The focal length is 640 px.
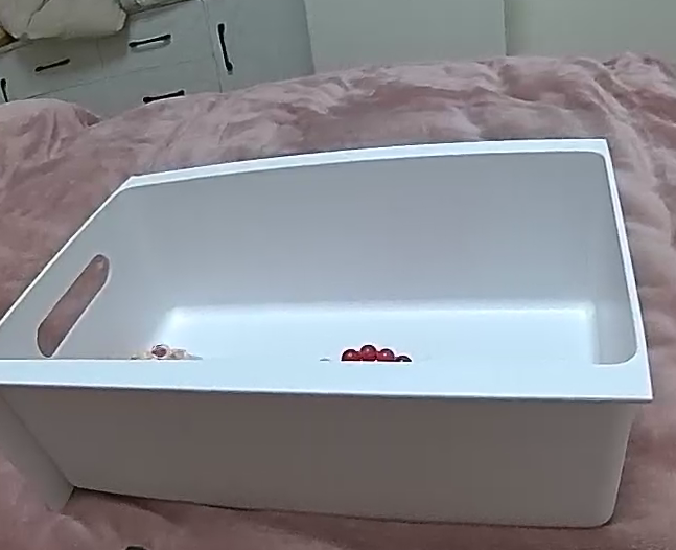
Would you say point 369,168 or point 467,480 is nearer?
point 467,480

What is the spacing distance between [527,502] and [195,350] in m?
0.237

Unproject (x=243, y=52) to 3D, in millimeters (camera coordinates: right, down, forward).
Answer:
(-254, -580, 1601)

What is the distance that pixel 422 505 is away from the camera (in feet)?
0.807

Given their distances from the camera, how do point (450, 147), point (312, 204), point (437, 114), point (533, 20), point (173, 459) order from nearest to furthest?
point (173, 459) < point (450, 147) < point (312, 204) < point (437, 114) < point (533, 20)

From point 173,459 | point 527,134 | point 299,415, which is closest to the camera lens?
point 299,415

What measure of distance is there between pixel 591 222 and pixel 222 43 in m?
1.472

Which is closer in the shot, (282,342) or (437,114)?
(282,342)

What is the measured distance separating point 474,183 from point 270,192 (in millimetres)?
115

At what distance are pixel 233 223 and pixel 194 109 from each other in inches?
16.57

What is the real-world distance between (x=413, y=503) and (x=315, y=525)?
1.92 inches

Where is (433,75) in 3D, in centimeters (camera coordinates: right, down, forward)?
(9.9, -22.0, 67.9)

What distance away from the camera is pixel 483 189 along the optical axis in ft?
1.078

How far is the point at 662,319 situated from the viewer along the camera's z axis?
1.053 ft

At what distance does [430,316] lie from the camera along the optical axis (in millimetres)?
370

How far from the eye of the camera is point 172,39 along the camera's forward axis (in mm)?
1619

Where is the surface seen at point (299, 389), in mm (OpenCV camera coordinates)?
(-12, 36, 201)

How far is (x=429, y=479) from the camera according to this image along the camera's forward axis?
23.2cm

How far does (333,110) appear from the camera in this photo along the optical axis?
61.3 centimetres

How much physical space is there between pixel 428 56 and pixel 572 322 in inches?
37.98

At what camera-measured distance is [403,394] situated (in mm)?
189

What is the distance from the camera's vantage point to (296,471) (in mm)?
249

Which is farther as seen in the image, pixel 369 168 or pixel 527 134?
pixel 527 134
